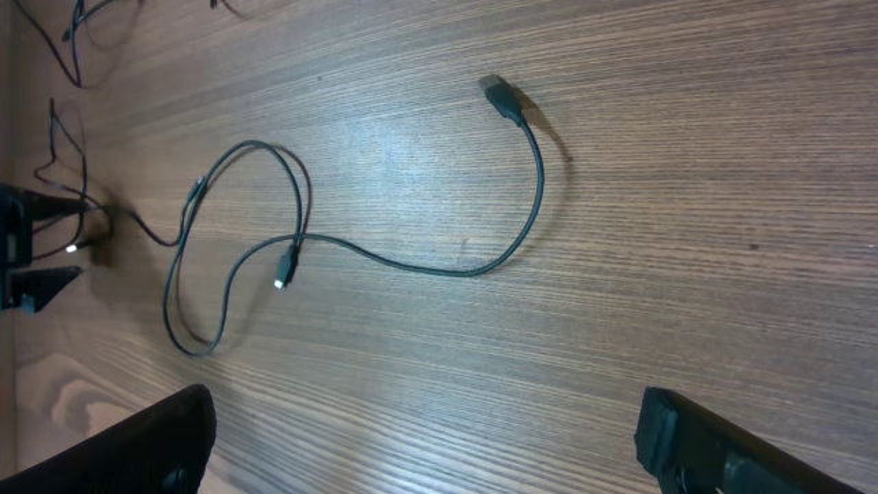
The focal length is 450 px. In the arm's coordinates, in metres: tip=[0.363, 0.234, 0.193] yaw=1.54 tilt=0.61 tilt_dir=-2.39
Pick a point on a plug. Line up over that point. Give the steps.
Plug: pixel (498, 89)
Spot straight below the gripper: (581, 300)
Gap right in the image: about -0.053 m
Gap up in the image: about 0.137 m
Image right, in the arm's axes = (cos(yaw), sin(yaw)) = (cos(1.54), sin(1.54)) = (0.031, 1.000)
Image up, in the arm's axes = (-sin(yaw), cos(yaw)) = (-1.000, 0.031)
Move = gap right * image right + gap up * image up = -0.053 * (0.031, 1.000) + 0.137 * (-1.000, 0.031) = (-0.139, -0.049) m
Goal = tip + move = (0.363, 0.234) + (-0.139, -0.049) = (0.224, 0.185) m
Length of the move = sqrt((-0.139)^2 + (-0.049)^2) = 0.147 m
Lined up before the move (within 0.02 m)? 0.147 >= 0.02, so no
